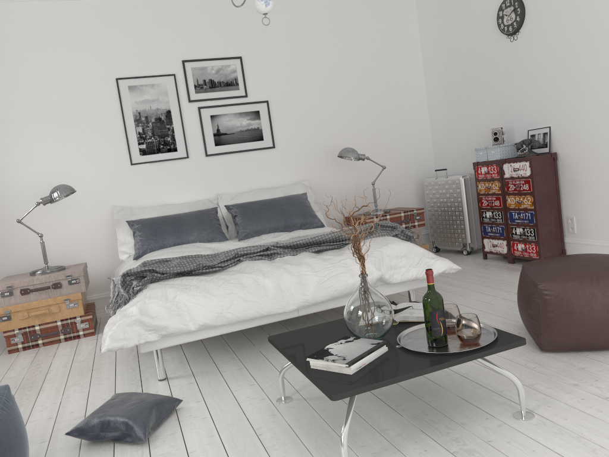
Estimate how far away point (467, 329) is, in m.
2.001
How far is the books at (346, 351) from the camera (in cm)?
206.0
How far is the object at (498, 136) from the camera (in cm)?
480.7
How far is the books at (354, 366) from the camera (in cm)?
205.9
